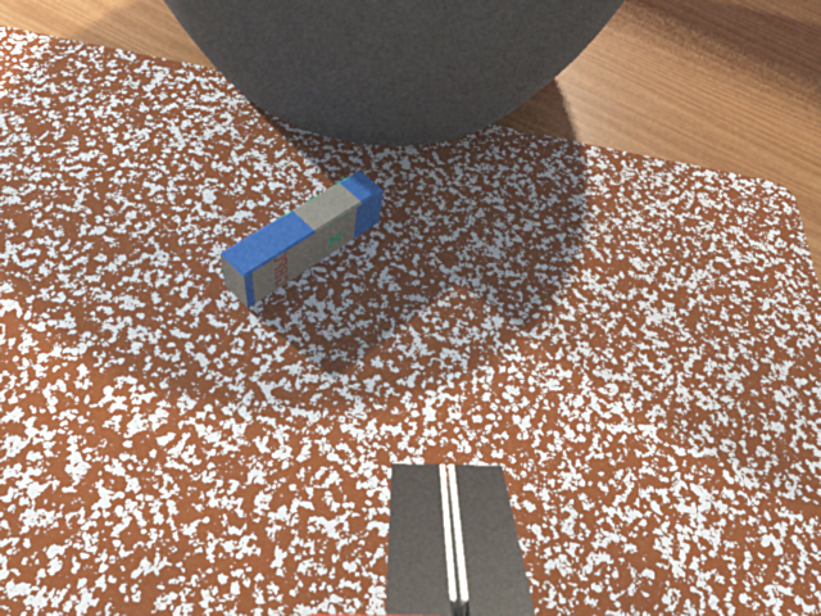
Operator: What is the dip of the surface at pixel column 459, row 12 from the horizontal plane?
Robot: Roughly 86 deg
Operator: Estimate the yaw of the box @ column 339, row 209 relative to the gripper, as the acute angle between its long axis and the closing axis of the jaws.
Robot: Roughly 46 deg
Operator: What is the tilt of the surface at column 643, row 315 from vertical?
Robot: Roughly 90 deg
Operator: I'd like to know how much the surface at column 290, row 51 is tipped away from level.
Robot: Roughly 75 deg
